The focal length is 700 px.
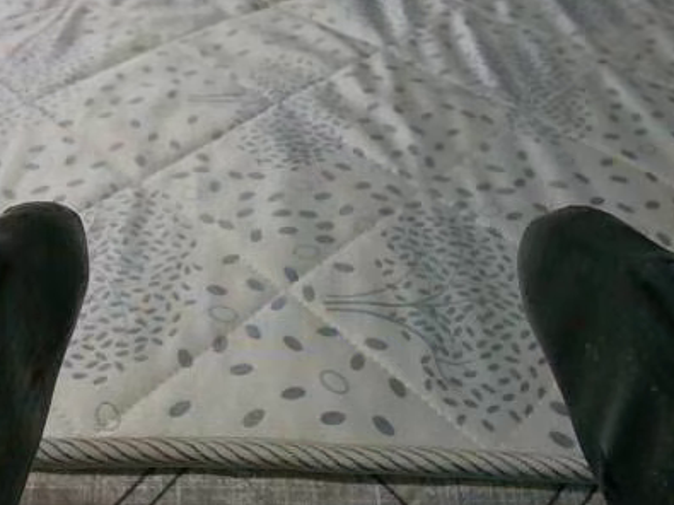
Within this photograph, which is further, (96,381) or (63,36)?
(63,36)

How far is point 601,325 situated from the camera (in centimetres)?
8.4

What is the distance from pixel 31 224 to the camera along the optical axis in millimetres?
85

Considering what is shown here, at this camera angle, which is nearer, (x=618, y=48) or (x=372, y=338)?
(x=372, y=338)

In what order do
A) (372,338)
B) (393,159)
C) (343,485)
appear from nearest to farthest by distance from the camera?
(343,485) < (372,338) < (393,159)

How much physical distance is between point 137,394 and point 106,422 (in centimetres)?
1.4

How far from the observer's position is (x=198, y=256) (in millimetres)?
301

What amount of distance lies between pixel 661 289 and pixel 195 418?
200mm

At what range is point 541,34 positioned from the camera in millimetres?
476

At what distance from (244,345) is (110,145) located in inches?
5.72

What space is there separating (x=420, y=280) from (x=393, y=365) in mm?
46

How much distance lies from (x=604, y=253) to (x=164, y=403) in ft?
0.648

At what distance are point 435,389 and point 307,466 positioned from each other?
2.24 inches

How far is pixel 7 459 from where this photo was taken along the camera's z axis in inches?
2.91

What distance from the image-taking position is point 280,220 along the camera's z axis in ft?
1.054

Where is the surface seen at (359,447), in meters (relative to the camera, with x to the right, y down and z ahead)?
(0.007, 0.068, 0.249)

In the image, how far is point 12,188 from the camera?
321mm

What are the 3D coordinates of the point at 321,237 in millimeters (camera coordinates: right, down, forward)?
(-7, -7, 316)

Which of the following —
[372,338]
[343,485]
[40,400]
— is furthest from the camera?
[372,338]

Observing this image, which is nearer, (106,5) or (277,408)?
(277,408)

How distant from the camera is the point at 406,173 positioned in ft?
1.164

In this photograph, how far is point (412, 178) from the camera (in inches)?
13.85

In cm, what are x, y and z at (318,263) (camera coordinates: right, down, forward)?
(-0.9, 0.5, 30.5)
